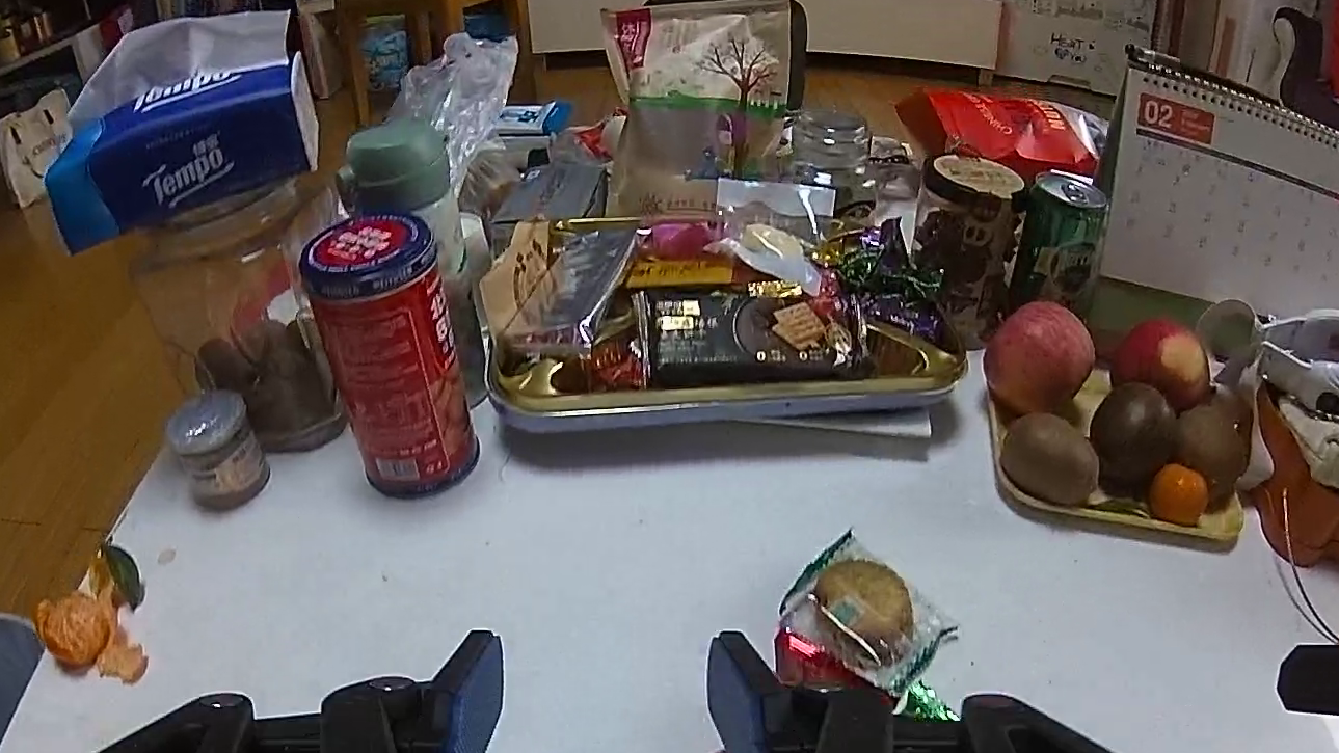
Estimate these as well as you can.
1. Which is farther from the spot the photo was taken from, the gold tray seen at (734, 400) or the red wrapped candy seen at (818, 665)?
the gold tray
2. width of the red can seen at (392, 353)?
about 69mm
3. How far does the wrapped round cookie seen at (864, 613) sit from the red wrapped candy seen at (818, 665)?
about 47mm
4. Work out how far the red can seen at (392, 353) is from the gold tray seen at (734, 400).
about 190mm
